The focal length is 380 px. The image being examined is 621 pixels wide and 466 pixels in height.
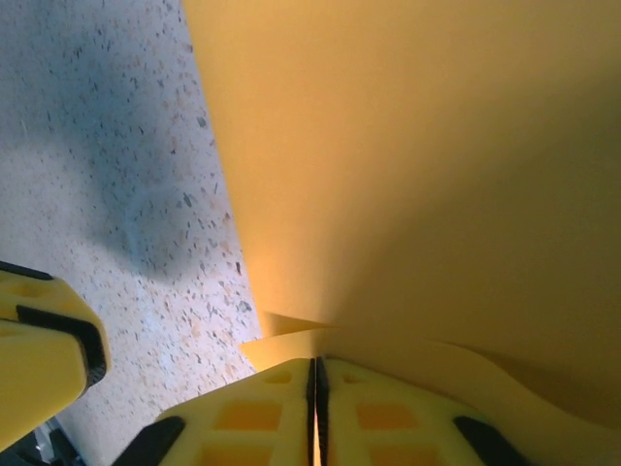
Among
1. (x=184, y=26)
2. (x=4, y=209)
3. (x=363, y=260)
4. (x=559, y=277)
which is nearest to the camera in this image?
(x=559, y=277)

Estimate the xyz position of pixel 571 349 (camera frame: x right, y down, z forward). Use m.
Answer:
(0.038, 0.016, 0.055)

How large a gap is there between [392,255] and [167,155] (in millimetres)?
85

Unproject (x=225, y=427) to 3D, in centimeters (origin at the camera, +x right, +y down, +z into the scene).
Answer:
(-1.5, 3.3, 6.5)

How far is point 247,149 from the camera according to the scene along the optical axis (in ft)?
0.31

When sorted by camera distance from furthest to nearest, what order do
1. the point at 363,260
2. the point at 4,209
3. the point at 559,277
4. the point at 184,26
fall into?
1. the point at 4,209
2. the point at 184,26
3. the point at 363,260
4. the point at 559,277

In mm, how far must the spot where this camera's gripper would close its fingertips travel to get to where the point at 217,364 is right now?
52

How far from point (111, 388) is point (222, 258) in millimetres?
181

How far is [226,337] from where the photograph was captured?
12.3 cm

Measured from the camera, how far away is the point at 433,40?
0.06 meters

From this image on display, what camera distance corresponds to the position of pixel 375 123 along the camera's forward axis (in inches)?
2.69

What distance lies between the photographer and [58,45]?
166 millimetres

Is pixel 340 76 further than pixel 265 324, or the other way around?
pixel 265 324

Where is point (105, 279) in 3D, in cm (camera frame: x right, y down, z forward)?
(-10.6, 2.2, 19.4)

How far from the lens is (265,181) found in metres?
0.09

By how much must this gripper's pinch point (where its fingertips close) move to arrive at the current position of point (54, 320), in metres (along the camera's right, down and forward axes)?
(-0.066, -0.013, 0.002)

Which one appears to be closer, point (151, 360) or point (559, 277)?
point (559, 277)

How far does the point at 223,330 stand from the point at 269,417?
0.06m

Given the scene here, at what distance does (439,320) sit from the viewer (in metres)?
0.07

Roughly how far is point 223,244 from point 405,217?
0.06 meters

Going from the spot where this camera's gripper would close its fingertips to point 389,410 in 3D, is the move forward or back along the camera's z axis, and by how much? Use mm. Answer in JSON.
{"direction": "back", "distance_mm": 25}

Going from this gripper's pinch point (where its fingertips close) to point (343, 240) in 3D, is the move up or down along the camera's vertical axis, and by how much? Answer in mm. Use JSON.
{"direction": "up", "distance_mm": 34}

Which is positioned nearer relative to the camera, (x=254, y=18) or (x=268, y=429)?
(x=268, y=429)

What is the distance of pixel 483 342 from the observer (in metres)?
0.06

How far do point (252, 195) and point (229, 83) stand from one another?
0.03 meters

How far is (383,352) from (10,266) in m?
0.12

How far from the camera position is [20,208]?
0.986 feet
